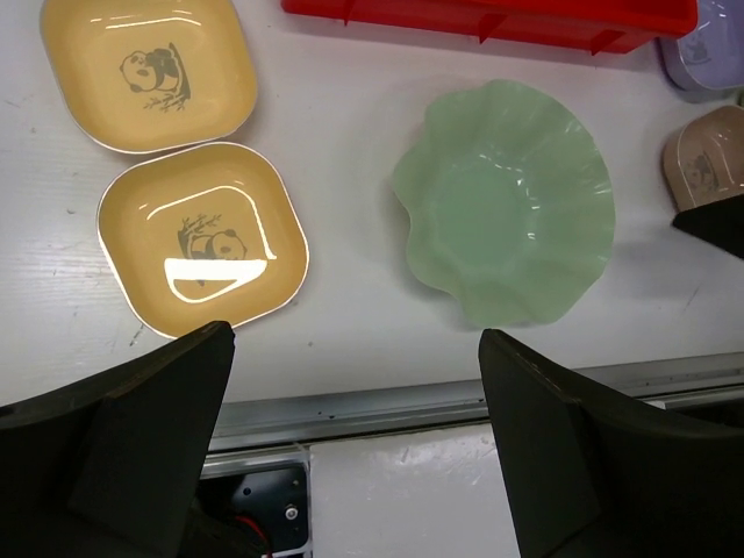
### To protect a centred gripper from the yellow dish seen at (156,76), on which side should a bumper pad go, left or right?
left

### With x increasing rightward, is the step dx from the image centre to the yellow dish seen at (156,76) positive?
no

